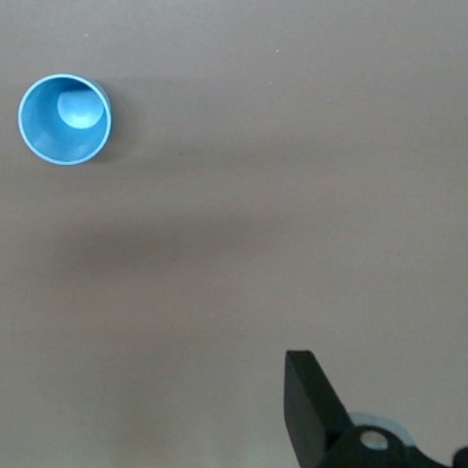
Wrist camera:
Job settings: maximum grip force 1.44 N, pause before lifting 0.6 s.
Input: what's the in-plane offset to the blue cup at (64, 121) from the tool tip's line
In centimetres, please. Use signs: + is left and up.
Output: (+9.1, +6.7)
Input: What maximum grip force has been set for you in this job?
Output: The maximum grip force is set to 1.44 N.
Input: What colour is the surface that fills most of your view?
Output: Greyish brown
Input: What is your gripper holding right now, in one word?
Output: Nothing
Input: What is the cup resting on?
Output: The cup is resting on a plain, flat surface.
